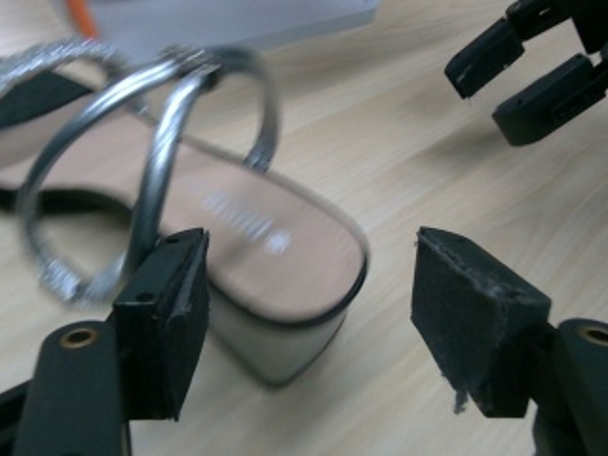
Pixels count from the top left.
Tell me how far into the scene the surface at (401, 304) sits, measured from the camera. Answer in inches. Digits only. 7.6
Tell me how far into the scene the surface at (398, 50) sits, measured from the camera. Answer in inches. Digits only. 13.6
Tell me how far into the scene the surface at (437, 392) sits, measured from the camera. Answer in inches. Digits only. 6.8
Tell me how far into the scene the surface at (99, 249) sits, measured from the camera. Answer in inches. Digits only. 7.2
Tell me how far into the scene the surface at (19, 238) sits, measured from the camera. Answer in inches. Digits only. 7.0
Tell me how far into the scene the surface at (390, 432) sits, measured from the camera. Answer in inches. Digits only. 6.3
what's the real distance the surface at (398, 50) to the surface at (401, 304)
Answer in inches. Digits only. 9.4
